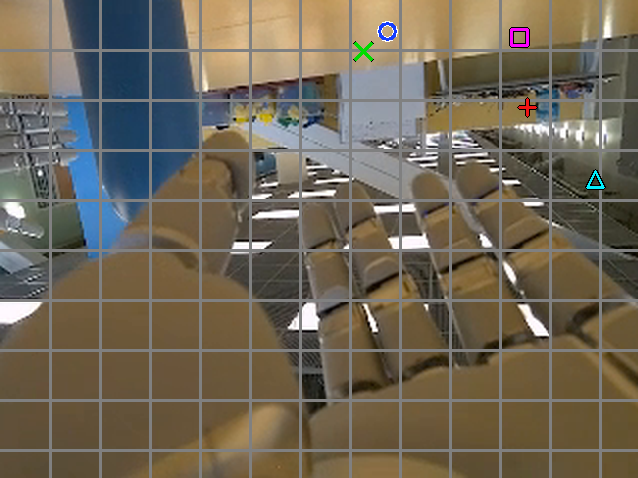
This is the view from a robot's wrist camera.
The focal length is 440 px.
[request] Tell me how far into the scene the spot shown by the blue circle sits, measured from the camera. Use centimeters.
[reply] Approximately 90.7 cm.
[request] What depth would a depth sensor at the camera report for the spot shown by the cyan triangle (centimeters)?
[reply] 687.0 cm from the camera.
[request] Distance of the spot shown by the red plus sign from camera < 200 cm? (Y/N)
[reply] N
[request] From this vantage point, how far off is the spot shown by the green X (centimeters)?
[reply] The camera is 112.1 cm from the spot shown by the green X.
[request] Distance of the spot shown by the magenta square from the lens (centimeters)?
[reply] Roughly 113.3 cm.
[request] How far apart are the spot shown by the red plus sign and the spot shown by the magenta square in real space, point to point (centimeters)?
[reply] That's roughly 476.0 cm.
